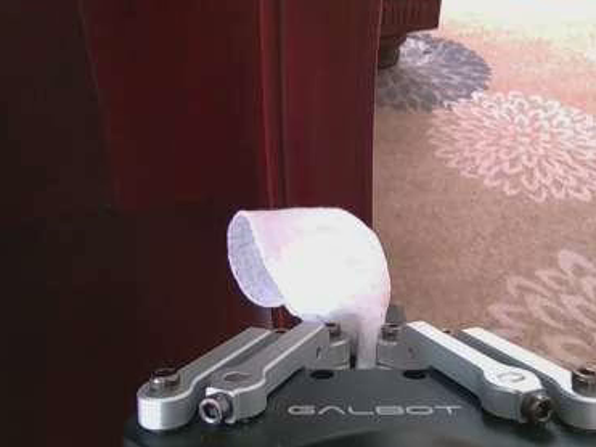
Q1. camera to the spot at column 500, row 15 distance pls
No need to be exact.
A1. 1.43 meters

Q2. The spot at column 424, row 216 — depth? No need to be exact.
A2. 0.86 meters

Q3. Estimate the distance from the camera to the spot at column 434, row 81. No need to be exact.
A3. 1.18 meters

